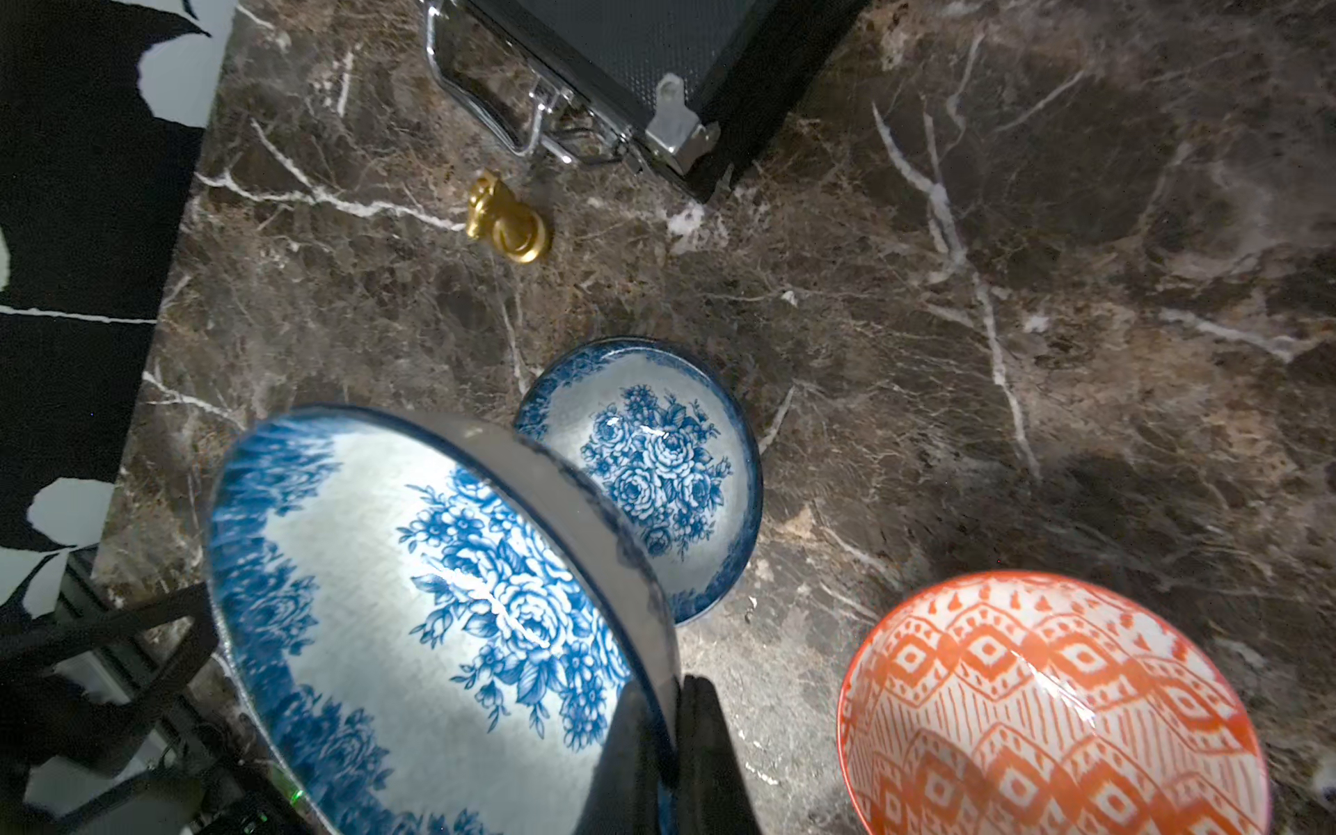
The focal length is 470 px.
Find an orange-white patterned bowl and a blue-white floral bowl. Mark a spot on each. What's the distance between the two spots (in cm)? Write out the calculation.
Orange-white patterned bowl: pixel (1037, 711), depth ~ 18.9 cm
Blue-white floral bowl: pixel (623, 407), depth ~ 20.2 cm
Offset in the image plane ~ 20.4 cm
Depth offset = 20.2 - 18.9 = 1.3 cm
Distance = sqrt(offset in the image plane**2 + depth offset**2) = sqrt(20.4**2 + 1.3**2) = 20.4 cm
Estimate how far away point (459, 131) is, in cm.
28.5
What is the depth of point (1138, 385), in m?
0.18
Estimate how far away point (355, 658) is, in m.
0.14
